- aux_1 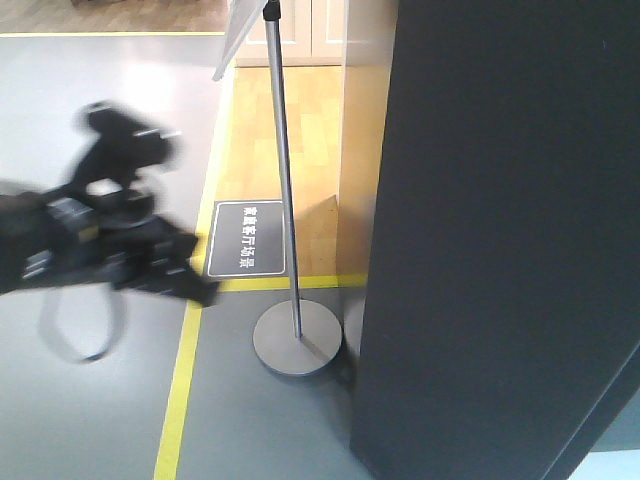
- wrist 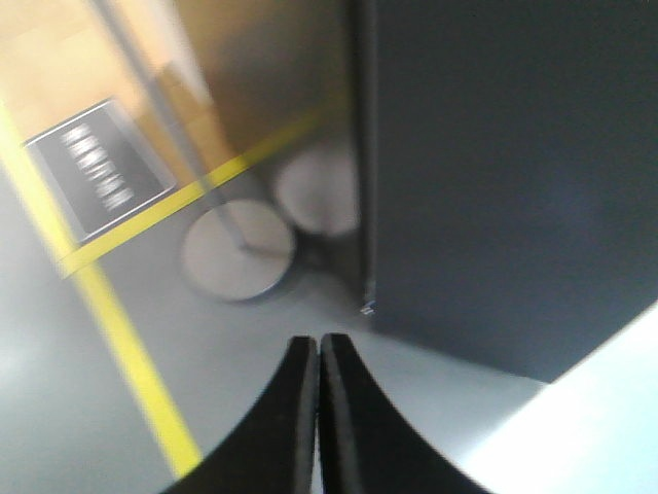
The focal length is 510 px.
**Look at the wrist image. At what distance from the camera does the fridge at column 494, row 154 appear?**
Estimated at 49.4 centimeters.

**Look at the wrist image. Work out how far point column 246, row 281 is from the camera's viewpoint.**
About 116.2 centimeters from the camera.

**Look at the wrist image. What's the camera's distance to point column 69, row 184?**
138.5 centimeters.

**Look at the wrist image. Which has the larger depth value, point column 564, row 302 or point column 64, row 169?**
It would be point column 64, row 169.

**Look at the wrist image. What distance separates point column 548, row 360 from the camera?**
89.4 centimeters, roughly.

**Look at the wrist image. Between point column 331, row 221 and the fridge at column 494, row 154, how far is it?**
46.3 centimeters

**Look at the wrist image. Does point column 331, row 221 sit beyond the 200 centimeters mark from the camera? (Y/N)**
N

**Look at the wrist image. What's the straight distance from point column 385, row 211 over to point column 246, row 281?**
Around 56.7 centimeters.

